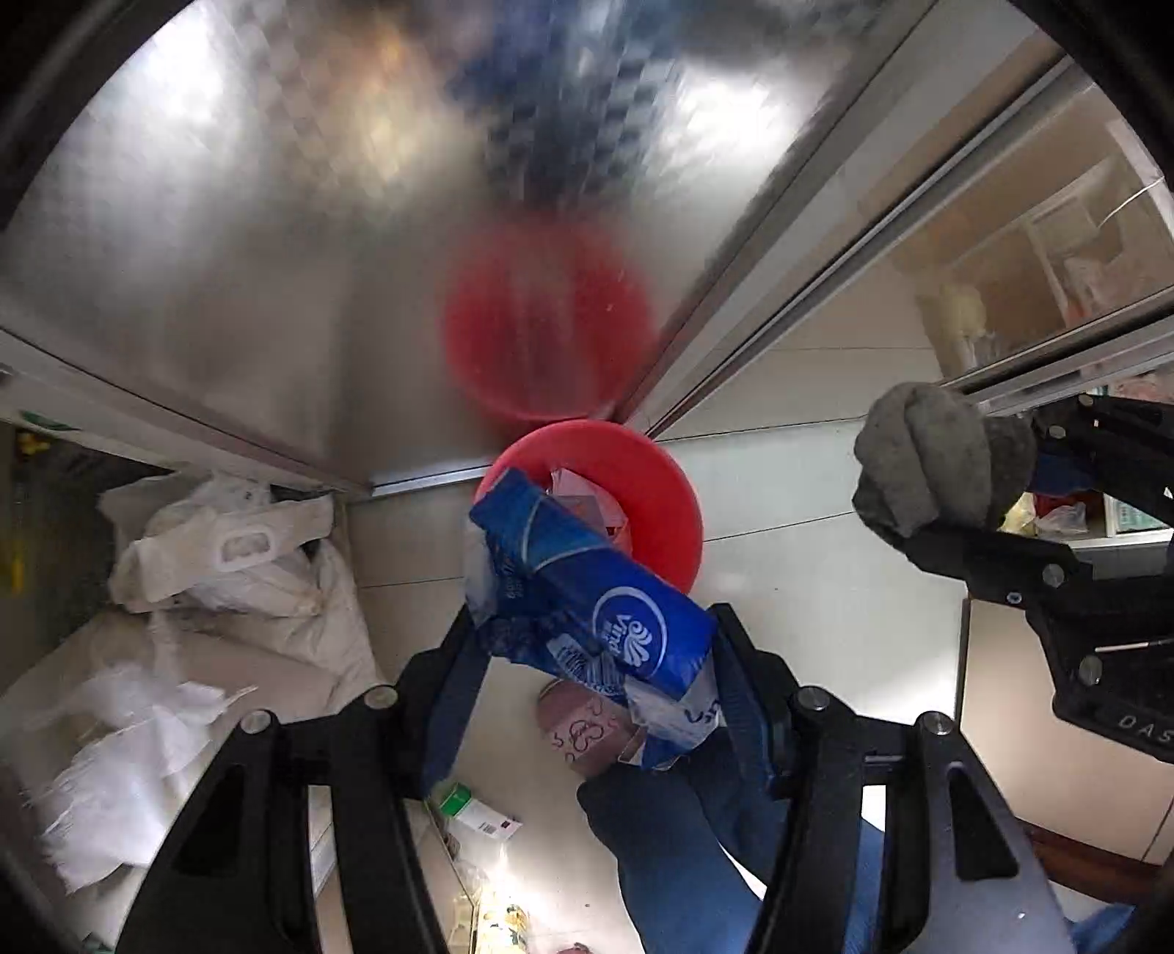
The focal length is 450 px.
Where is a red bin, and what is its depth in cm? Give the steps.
Pixel: (661, 478)
Edge pixels: (510, 446), (704, 531)
Size in pixels = sqrt((704 - 510)^2 + (531 - 446)^2) = 212 px
True size: about 17.9 cm
Distance from the camera = focal length * true size / size in pixels = 450 * 17.9 / 212 = 38.0 cm
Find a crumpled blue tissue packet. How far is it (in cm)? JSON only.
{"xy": [588, 588], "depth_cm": 9.8}
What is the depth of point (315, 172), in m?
0.077
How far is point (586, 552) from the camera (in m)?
0.103
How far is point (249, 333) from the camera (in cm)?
13.2
